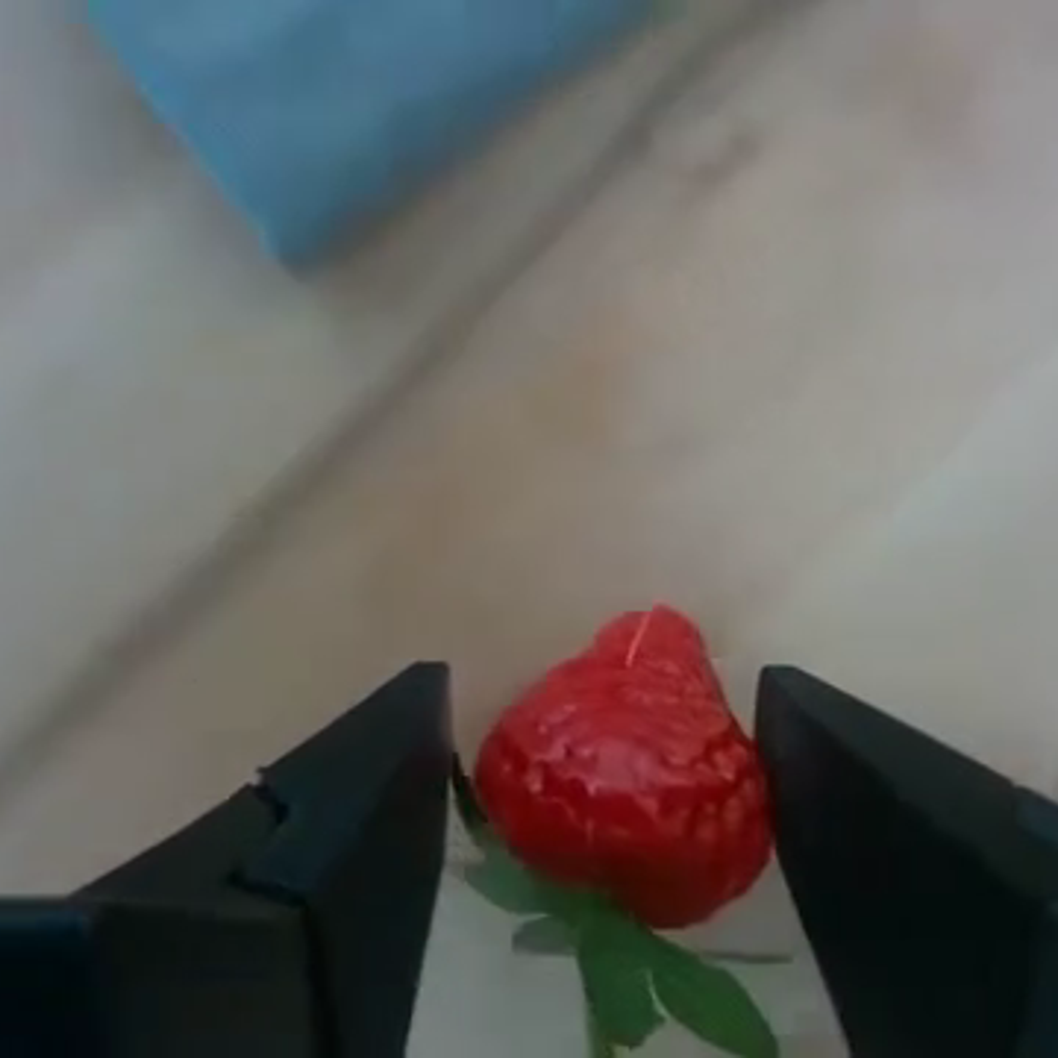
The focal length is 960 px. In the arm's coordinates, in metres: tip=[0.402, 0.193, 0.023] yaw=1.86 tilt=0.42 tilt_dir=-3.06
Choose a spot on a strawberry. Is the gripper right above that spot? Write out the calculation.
Strawberry: pixel (621, 777)
Going straight down, the gripper lands at: (607, 703)
Offset right in the picture ≈ -0.002 m
Offset up in the picture ≈ -0.006 m
Picture right, in the arm's axes = (cos(yaw), sin(yaw)) = (cos(1.86), sin(1.86)) = (-0.285, 0.958)
Picture up, in the arm's axes = (-sin(yaw), cos(yaw)) = (-0.958, -0.285)
Move = offset right × picture right + offset up × picture up = -0.002 × (-0.285, 0.958) + (-0.006) × (-0.958, -0.285) = (0.006, 0.000) m
Target = tip + move = (0.402, 0.193) + (0.006, 0.000) = (0.408, 0.193) m
Distance to move = √(0.006² + 0.000²) = 0.006 m
Lined up (within 0.02 m)? 0.006 < 0.02, so yes
